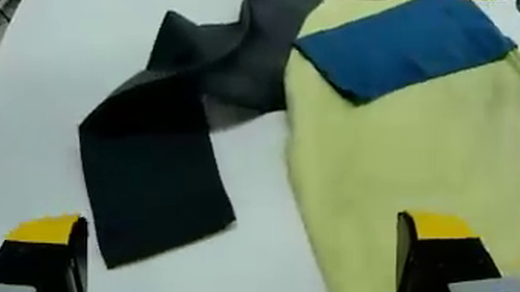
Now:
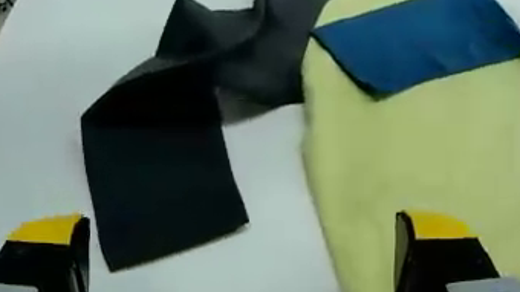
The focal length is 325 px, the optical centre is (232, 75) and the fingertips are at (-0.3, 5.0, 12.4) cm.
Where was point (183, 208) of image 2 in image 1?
[175, 209]
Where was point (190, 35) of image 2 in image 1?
[179, 49]
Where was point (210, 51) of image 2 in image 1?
[197, 63]
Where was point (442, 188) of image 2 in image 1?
[424, 187]
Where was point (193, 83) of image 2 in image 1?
[182, 93]
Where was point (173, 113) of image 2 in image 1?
[164, 122]
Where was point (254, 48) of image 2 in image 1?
[238, 58]
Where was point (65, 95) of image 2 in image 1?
[59, 106]
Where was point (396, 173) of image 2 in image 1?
[378, 174]
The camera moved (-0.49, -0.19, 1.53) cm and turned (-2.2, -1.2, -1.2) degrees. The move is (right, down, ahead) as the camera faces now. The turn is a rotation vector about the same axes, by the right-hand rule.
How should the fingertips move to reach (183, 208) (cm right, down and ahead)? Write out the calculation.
Same point in image 1: (175, 209)
Lens distortion: too large to triangulate
Depth ≈ 18.0 cm
Right of the camera ≈ -2.9 cm
Down from the camera ≈ 7.9 cm
Offset = (right, down, depth) − fingertips = (-2.9, 7.9, 18.0) − (-0.3, 5.0, 12.4) = (-2.6, 2.9, 5.6) cm
Would closing now pinch that exact spot? no
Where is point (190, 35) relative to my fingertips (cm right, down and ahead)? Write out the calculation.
Same point in image 1: (179, 49)
Lens distortion: small
With the camera's turn undone = (179, 49) rotated by (2.2, 1.2, 1.2) degrees = (186, 35)
Parallax in x = 186 − 190 = -4 px, too small to triangulate
Depth ≈ 21.4 cm
Right of the camera = (x − centre x) × depth ÷ focal length = (190 − 232) × 21.4 ÷ 325 = -2.8 cm
Down from the camera = (y − centre y) × depth ÷ focal length = (35 − 75) × 21.4 ÷ 325 = -2.6 cm
Offset = (right, down, depth) − fingertips = (-2.8, -2.6, 21.4) − (-0.3, 5.0, 12.4) = (-2.5, -7.6, 9.0) cm
Would closing now pinch that exact spot? no
